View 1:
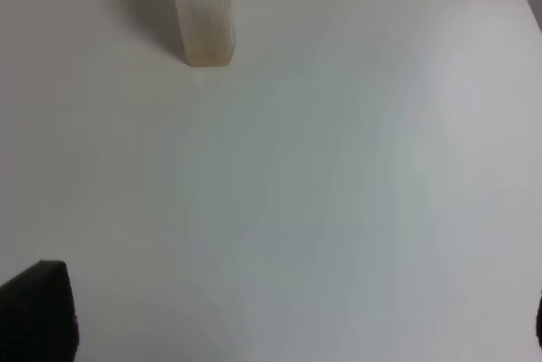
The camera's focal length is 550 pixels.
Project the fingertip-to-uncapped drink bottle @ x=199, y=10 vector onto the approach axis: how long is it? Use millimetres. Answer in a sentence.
Along the tool axis, the uncapped drink bottle @ x=199, y=10 sits beyond the tool tip by 365 mm.
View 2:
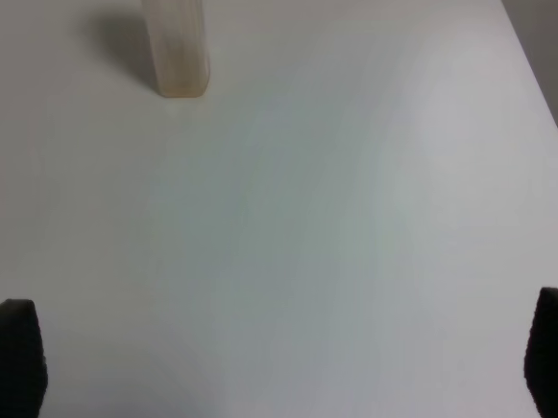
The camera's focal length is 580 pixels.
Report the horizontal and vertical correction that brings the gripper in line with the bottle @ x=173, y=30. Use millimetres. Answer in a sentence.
You point straight at the bottle @ x=173, y=30 after moving 77 mm to the left and 29 mm up.
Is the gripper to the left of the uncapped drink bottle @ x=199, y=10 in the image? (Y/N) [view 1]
N
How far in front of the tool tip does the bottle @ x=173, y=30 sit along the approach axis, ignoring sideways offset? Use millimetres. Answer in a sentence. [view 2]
Along the gripper's pointing direction, the bottle @ x=173, y=30 lies ahead of the fingertips by 361 mm.
